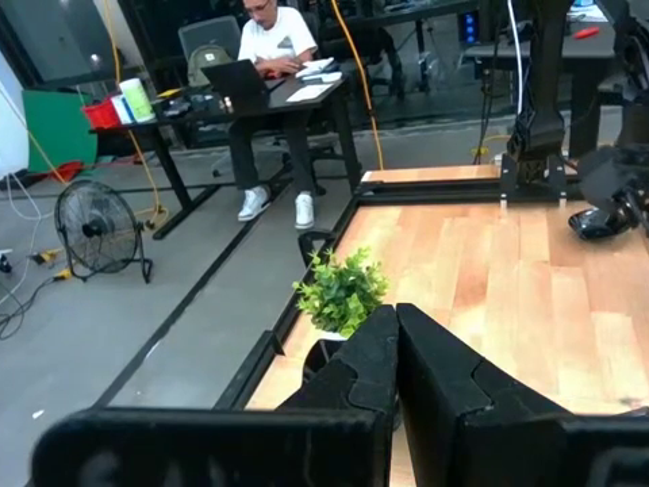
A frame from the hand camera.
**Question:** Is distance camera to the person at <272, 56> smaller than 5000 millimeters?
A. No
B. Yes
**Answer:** B

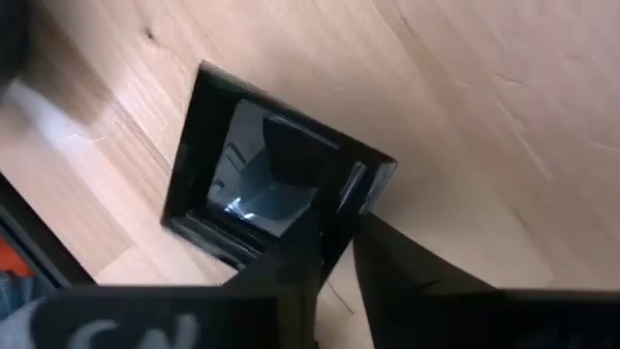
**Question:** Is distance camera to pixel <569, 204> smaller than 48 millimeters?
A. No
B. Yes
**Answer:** A

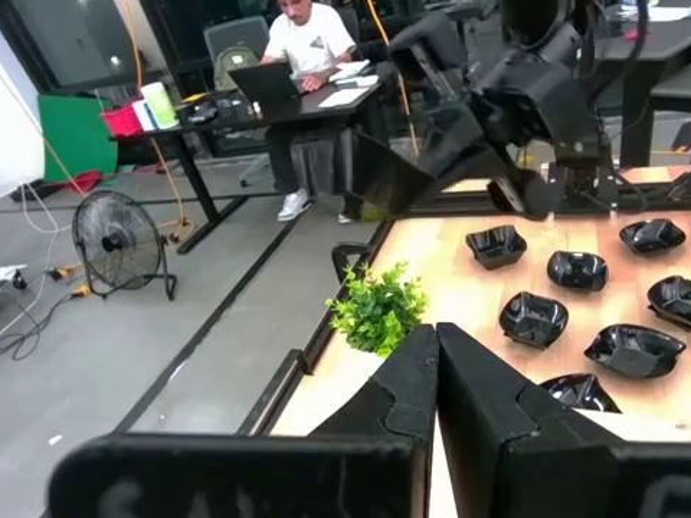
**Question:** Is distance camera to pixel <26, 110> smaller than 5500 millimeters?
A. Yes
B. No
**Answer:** A

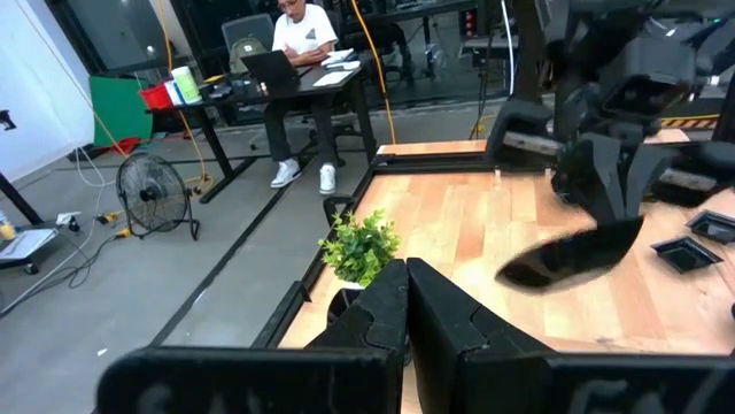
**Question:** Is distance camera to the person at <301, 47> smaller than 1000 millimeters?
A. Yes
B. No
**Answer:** B

